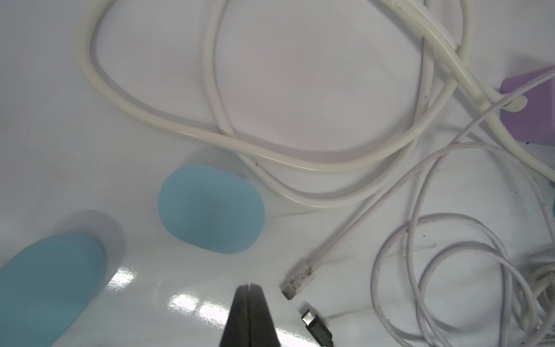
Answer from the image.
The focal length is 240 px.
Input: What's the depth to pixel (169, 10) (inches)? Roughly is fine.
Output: 5
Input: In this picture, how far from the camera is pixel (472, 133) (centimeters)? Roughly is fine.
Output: 20
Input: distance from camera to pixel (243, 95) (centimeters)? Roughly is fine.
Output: 15
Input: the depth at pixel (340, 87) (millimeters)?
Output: 172
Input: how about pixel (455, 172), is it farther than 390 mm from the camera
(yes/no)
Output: no
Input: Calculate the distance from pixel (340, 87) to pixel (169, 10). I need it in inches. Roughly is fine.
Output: 5
